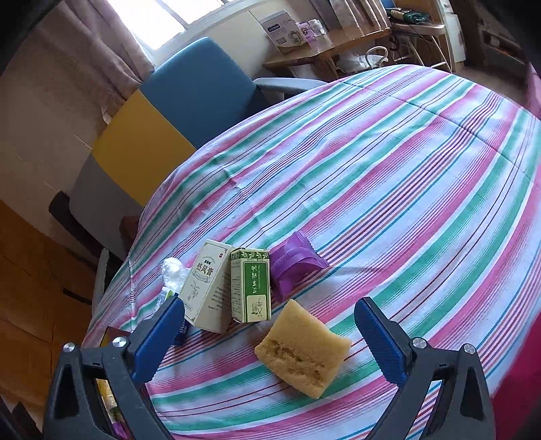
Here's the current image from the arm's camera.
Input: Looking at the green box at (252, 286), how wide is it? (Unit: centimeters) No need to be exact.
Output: 4 cm
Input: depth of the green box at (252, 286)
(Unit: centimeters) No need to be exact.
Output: 19 cm
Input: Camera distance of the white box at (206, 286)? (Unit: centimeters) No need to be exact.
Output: 21 cm
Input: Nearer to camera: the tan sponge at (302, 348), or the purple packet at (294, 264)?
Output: The tan sponge
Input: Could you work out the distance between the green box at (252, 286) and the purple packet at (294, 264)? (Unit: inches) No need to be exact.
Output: 2 in
